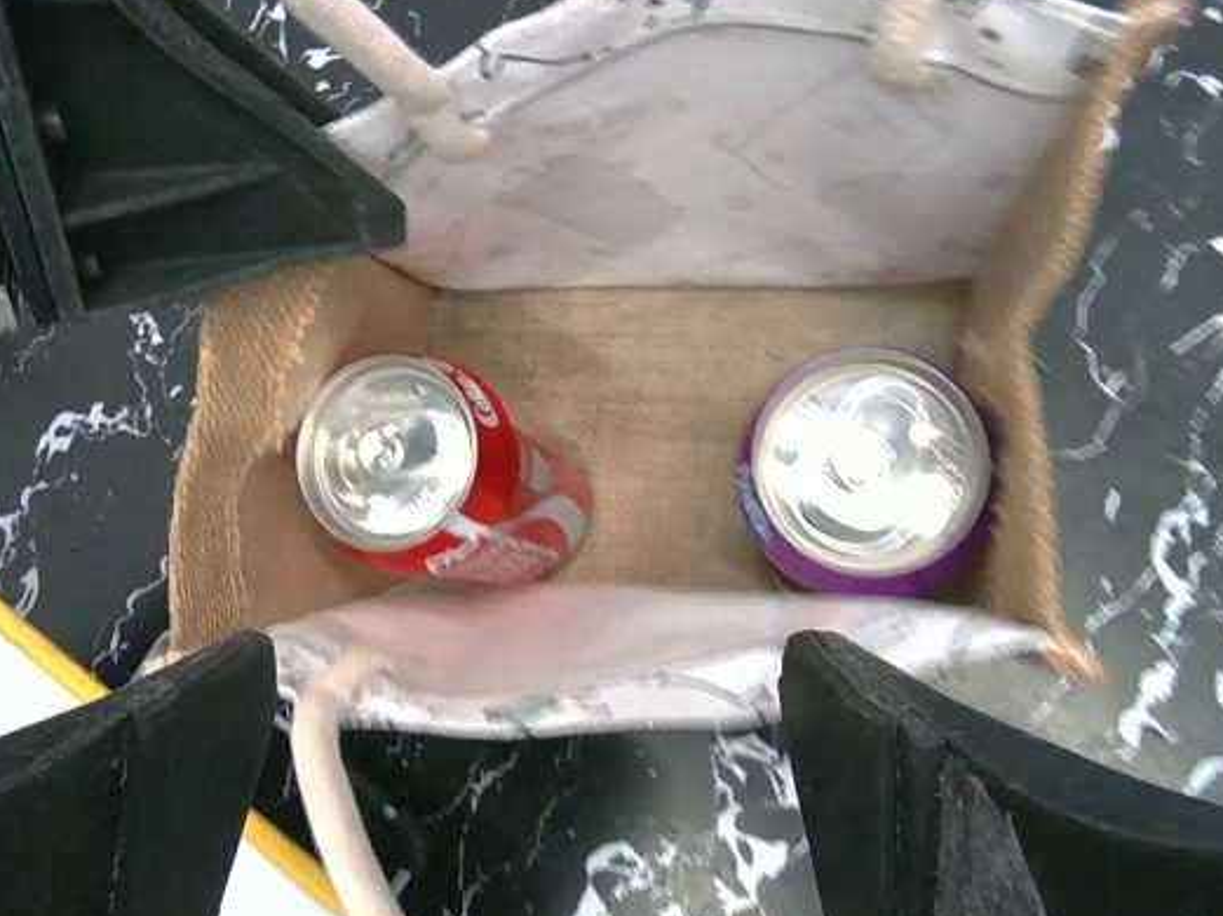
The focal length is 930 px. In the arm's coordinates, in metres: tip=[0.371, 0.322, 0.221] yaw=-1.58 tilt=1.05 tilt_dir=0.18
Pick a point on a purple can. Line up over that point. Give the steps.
Purple can: at (867, 461)
Where the gripper would land: (633, 655)
Offset right in the picture ≈ 0.056 m
Offset up in the picture ≈ 0.047 m
Picture right, in the arm's axes = (cos(yaw), sin(yaw)) = (cos(-1.58), sin(-1.58)) = (-0.009, -1.000)
Picture up, in the arm's axes = (-sin(yaw), cos(yaw)) = (1.000, -0.009)
Move = offset right × picture right + offset up × picture up = 0.056 × (-0.009, -1.000) + 0.047 × (1.000, -0.009) = (0.046, -0.056) m
Target = tip + move = (0.371, 0.322) + (0.046, -0.056) = (0.417, 0.266) m
Length of the move = √(0.046² + (-0.056)²) = 0.072 m
Already lined up (within 0.02 m)? 0.072 ≥ 0.02, so no
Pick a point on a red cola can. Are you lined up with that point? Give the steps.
Red cola can: at (423, 475)
Where the gripper would land: (633, 655)
Offset right in the picture ≈ -0.060 m
Offset up in the picture ≈ 0.049 m
Picture right, in the arm's axes = (cos(yaw), sin(yaw)) = (cos(-1.58), sin(-1.58)) = (-0.009, -1.000)
Picture up, in the arm's axes = (-sin(yaw), cos(yaw)) = (1.000, -0.009)
Move = offset right × picture right + offset up × picture up = -0.060 × (-0.009, -1.000) + 0.049 × (1.000, -0.009) = (0.050, 0.060) m
Target = tip + move = (0.371, 0.322) + (0.050, 0.060) = (0.421, 0.382) m
Length of the move = √(0.050² + 0.060²) = 0.078 m
Lined up (within 0.02 m)? 0.078 ≥ 0.02, so no
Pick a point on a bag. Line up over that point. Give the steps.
Bag: at (688, 182)
Where the gripper would land: (633, 655)
Offset right in the picture ≈ 0.009 m
Offset up in the picture ≈ 0.144 m
Picture right, in the arm's axes = (cos(yaw), sin(yaw)) = (cos(-1.58), sin(-1.58)) = (-0.009, -1.000)
Picture up, in the arm's axes = (-sin(yaw), cos(yaw)) = (1.000, -0.009)
Move = offset right × picture right + offset up × picture up = 0.009 × (-0.009, -1.000) + 0.144 × (1.000, -0.009) = (0.144, -0.010) m
Target = tip + move = (0.371, 0.322) + (0.144, -0.010) = (0.515, 0.312) m
Length of the move = √(0.144² + (-0.010)²) = 0.144 m
Already lined up (within 0.02 m)? 0.144 ≥ 0.02, so no
